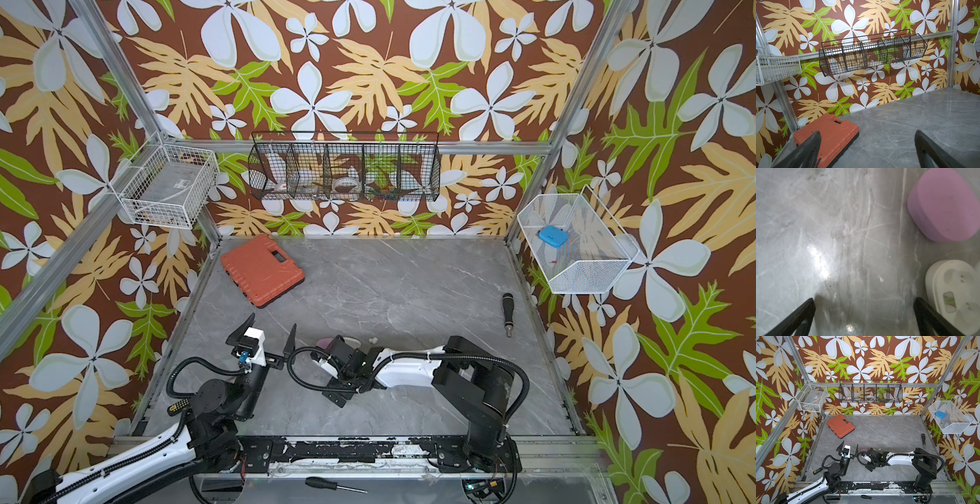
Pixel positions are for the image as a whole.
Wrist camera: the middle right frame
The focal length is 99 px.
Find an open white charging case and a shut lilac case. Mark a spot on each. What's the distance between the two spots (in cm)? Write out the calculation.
Open white charging case: pixel (951, 297), depth ≈ 8.4 cm
Shut lilac case: pixel (945, 204), depth ≈ 7.5 cm
Gap in the image plane ≈ 7.2 cm
Depth gap = 8.4 - 7.5 = 0.9 cm
Total distance = sqrt(gap in the image plane^2 + depth gap^2) = sqrt(7.2^2 + 0.9^2) = 7.3 cm
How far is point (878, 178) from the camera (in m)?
0.102
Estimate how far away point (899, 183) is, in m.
0.102
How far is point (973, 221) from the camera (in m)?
0.076
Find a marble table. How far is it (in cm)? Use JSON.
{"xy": [799, 221], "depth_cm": 10.0}
